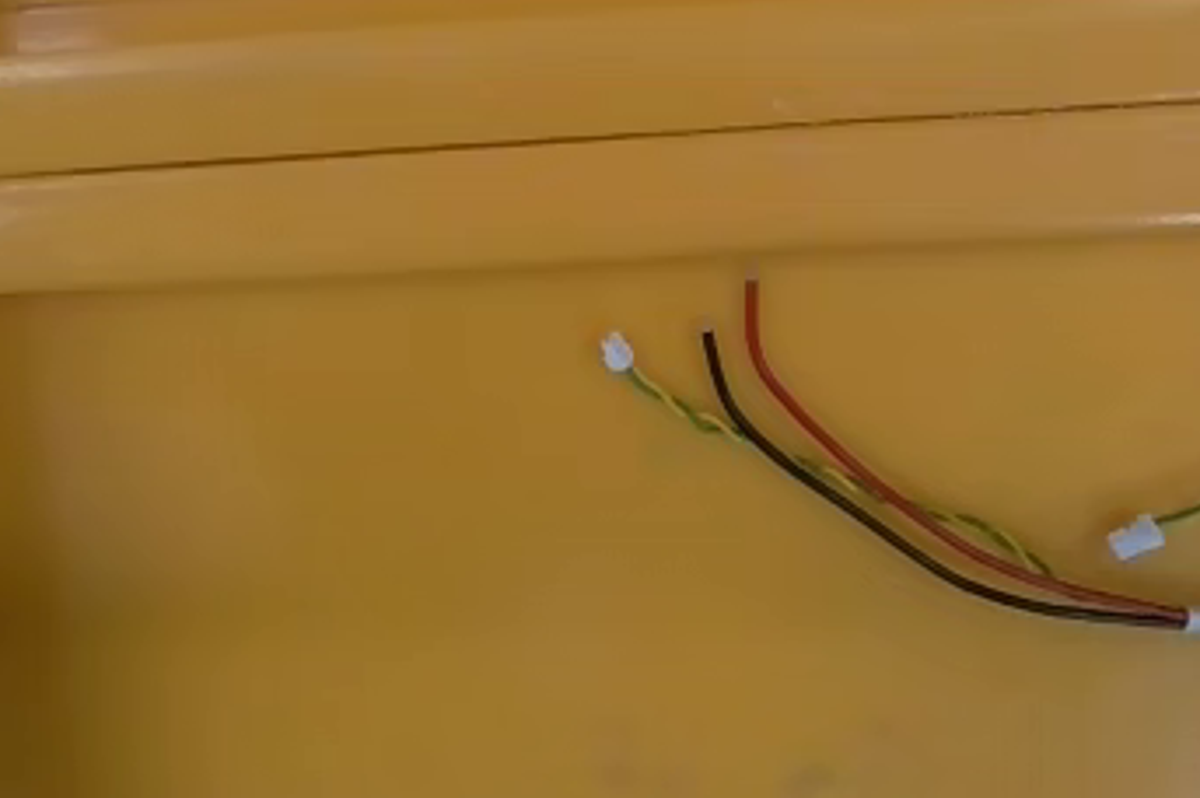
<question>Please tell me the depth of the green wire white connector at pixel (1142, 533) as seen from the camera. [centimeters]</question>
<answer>23.4</answer>
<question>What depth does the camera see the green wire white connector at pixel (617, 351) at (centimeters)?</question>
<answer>23.8</answer>
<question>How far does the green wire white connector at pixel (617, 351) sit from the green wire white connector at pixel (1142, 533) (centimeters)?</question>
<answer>9.5</answer>
